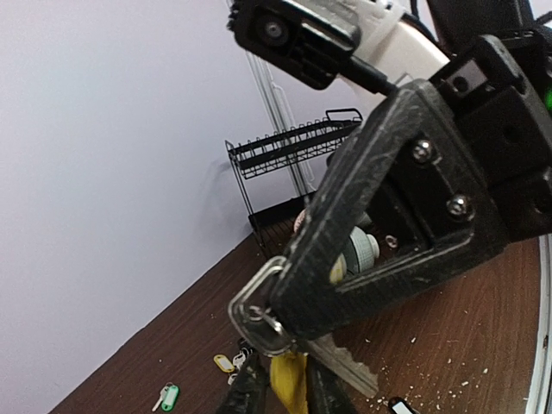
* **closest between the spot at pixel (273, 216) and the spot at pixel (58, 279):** the spot at pixel (58, 279)
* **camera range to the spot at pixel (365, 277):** 76 mm
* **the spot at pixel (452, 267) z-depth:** 77 mm
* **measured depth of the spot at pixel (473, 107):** 79 mm
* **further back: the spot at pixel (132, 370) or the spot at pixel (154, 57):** the spot at pixel (154, 57)
